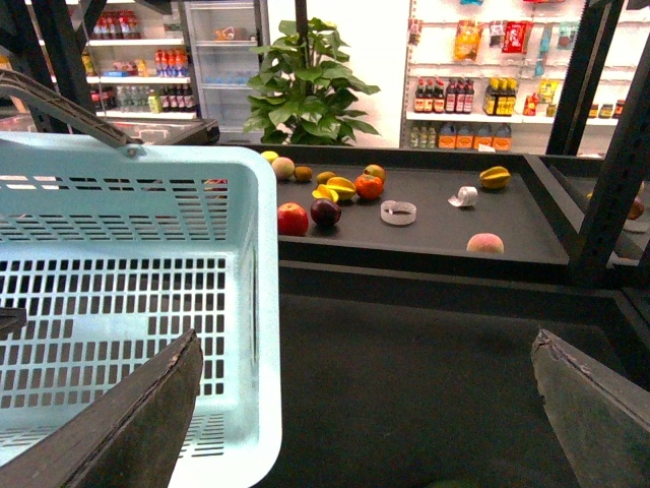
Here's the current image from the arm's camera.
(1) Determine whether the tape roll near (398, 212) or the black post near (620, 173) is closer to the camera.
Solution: the black post
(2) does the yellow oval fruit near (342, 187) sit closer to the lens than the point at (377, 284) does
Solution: no
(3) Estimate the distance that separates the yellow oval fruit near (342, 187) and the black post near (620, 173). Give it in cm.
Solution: 75.3 cm
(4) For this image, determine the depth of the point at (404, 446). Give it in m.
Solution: 0.564 m
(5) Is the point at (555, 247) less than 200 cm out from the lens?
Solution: yes
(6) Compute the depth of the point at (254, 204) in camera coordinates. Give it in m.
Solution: 0.375 m
